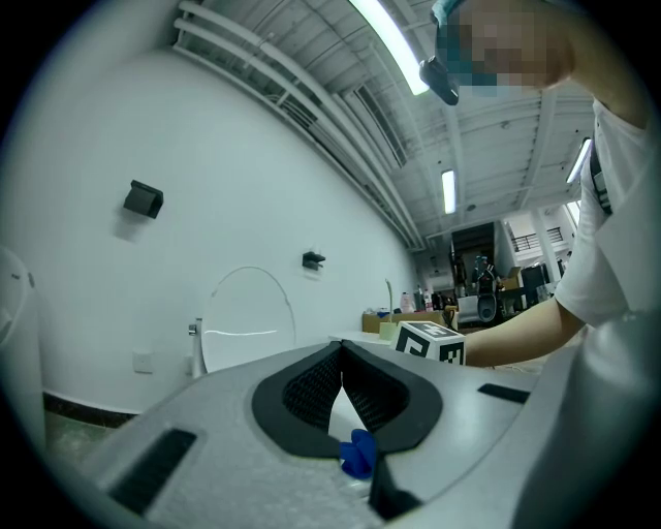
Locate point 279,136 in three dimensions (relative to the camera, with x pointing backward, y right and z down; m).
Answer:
(-1.195, -0.520, -1.221)

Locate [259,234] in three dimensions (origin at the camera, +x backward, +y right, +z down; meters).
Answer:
(-0.934, -0.476, -0.198)

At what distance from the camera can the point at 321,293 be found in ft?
4.172

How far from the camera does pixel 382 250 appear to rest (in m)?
2.554

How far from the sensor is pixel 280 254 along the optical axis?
103.0 cm

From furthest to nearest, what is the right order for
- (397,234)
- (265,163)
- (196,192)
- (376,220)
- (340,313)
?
(397,234)
(376,220)
(340,313)
(265,163)
(196,192)

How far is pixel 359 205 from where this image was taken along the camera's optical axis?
2207mm

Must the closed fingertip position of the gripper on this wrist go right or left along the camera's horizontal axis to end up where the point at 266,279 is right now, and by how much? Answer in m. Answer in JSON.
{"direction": "left", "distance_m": 0.287}

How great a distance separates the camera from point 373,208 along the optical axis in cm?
264.1

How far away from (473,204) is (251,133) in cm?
418.9

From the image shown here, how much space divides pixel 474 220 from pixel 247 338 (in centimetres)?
496.4

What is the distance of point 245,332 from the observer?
0.474m

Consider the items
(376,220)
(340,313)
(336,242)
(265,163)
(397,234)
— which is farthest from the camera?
(397,234)

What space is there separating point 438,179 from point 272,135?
2818 millimetres

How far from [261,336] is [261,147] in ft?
4.495

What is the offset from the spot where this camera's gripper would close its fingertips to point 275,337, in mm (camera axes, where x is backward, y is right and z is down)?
(-437, -234, 226)

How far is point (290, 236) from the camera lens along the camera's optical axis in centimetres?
112.7

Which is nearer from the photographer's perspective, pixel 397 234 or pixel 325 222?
pixel 325 222

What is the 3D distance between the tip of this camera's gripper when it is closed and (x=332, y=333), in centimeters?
127.6

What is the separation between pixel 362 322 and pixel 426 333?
1626 millimetres

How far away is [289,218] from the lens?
1.152m

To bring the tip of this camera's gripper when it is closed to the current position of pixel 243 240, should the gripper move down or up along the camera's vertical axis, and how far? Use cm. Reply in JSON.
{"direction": "up", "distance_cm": 19.9}

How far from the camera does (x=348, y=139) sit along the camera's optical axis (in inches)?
67.84

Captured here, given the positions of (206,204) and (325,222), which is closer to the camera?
(206,204)

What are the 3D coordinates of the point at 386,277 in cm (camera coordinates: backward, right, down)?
(-247.2, 86.2, 20.7)

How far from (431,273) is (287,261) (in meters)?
4.555
